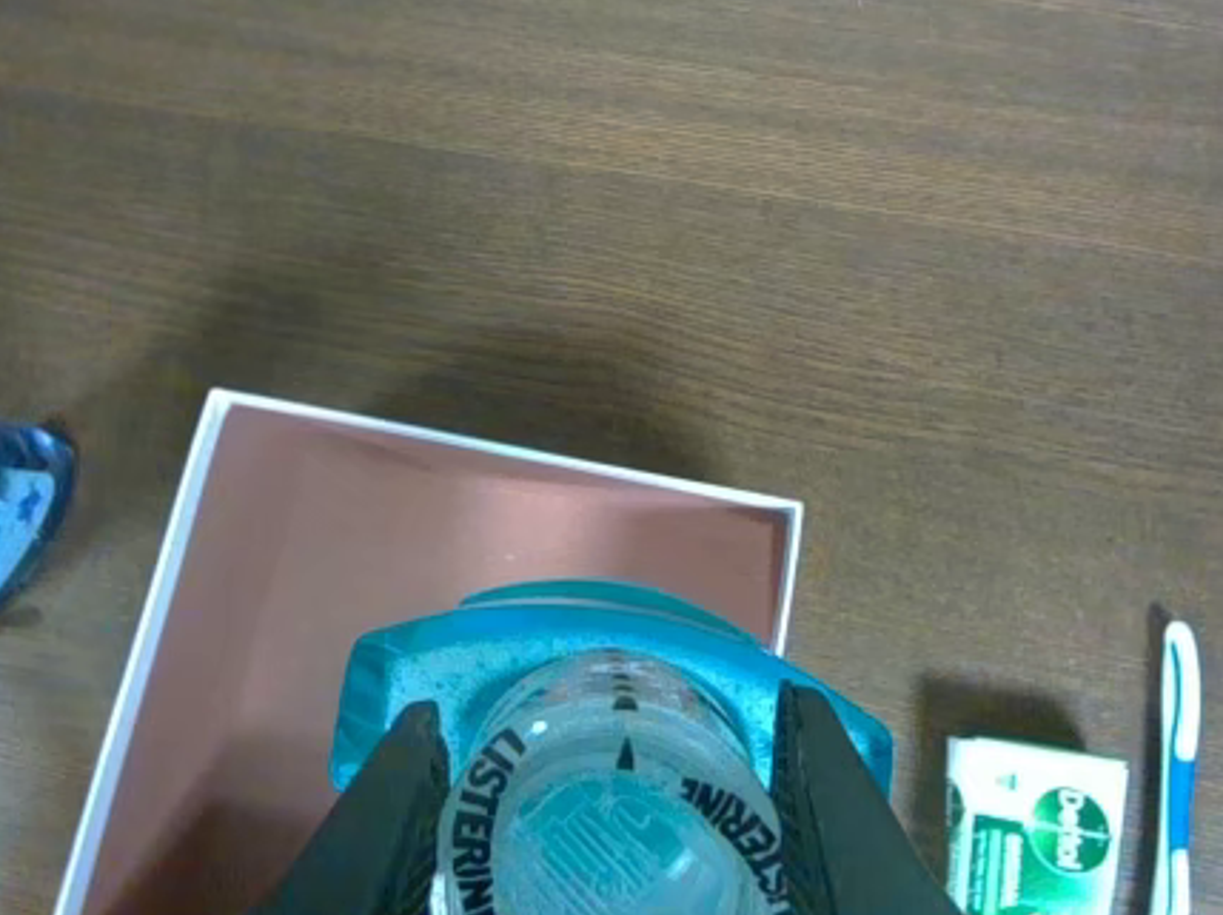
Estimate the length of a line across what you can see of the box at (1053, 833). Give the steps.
Real span ≈ 5.5 cm
Opposite edges: (950, 833), (1118, 833)
Span in the image = 1118 - 950 = 168 px
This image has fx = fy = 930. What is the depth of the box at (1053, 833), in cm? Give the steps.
Distance = focal length * real span / span in the image = 930 * 5.5 / 168 = 30.4 cm
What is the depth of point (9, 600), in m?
0.386
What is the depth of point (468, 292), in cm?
40.6
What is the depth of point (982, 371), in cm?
38.3
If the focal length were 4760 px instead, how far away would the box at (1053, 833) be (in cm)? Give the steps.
Distance = focal length * real span / span in the image = 4760 * 5.5 / 168 = 155.8 cm
